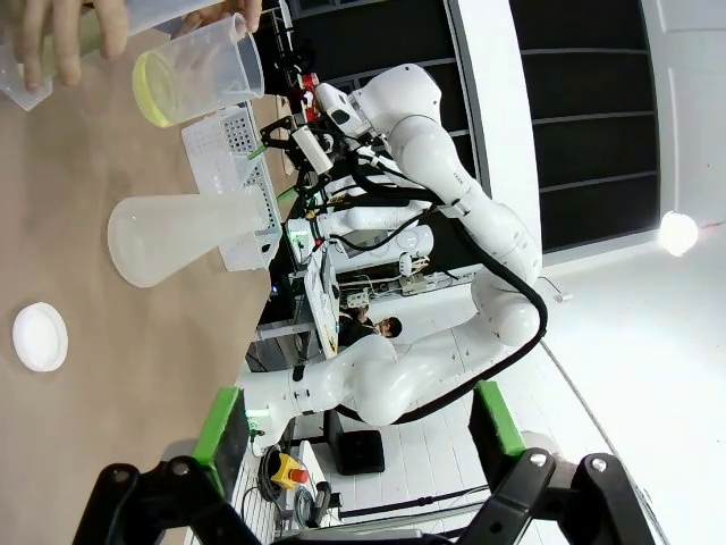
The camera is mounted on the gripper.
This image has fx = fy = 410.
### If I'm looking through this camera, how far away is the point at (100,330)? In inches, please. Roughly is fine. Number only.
13

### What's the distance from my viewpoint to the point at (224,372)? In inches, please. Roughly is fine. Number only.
24

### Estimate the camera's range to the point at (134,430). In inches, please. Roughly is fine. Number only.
14

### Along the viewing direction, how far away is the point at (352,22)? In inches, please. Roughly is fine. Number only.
151

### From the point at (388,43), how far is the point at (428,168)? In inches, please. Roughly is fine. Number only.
163

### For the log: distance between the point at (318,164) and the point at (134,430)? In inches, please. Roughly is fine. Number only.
17

